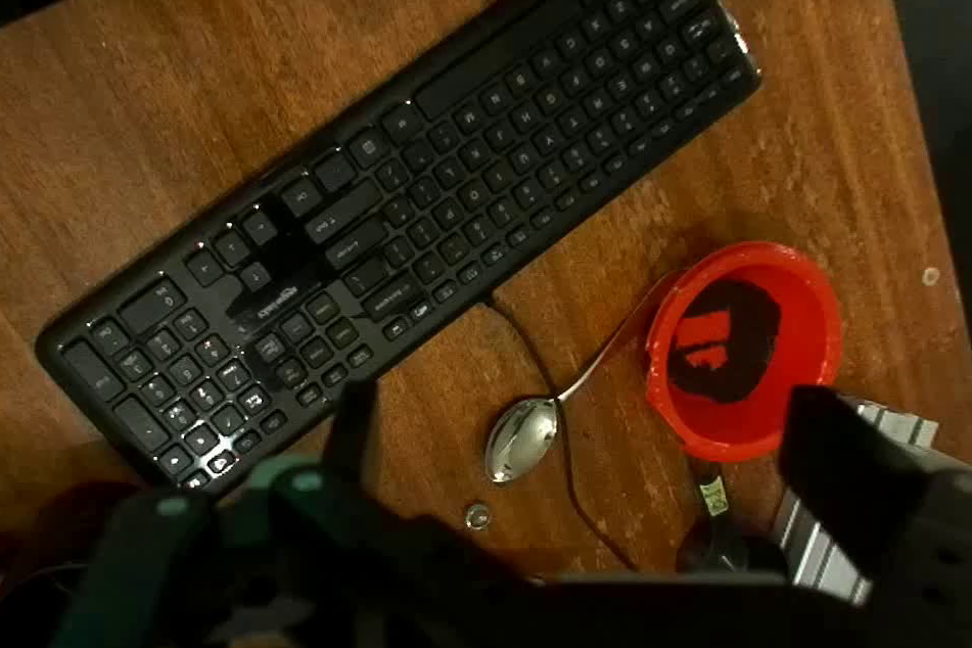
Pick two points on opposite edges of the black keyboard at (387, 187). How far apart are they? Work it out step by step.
Actual size ~ 13.5 cm
Endpoints: (338, 118), (471, 304)
Size in pixels = sqrt((471 - 338)**2 + (304 - 118)**2) = 229 px
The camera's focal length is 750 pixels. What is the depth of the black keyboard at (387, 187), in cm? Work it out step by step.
Distance = focal length * actual size / size in pixels = 750 * 13.5 / 229 = 44.2 cm
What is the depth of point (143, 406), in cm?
42.4
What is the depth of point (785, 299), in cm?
52.2
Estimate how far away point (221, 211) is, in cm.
42.1
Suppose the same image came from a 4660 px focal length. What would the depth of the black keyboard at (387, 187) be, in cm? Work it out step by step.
Distance = focal length * actual size / size in pixels = 4660 * 13.5 / 229 = 274.7 cm
